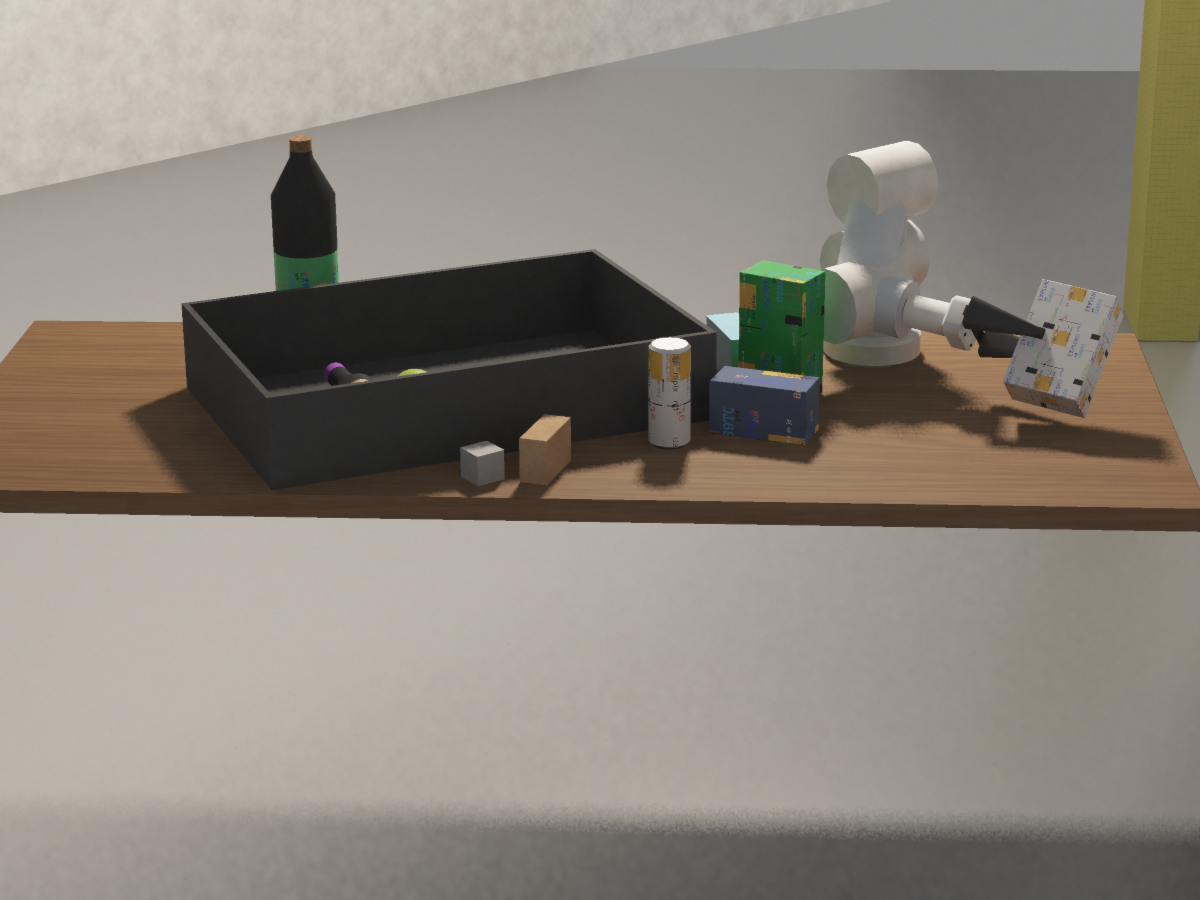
distance between the block at (482, 463) and the box at (545, 449): 0.08 m.
depth at point (206, 687): 4.08 m.
the block at (482, 463) camera depth: 3.21 m.
the box at (545, 449) distance to camera: 3.20 m.
point (879, 697) z distance from camera: 4.04 m.
distance from point (45, 753) to point (879, 697): 1.26 m.
farther item, point (290, 317) vs point (236, 523): Point (236, 523).
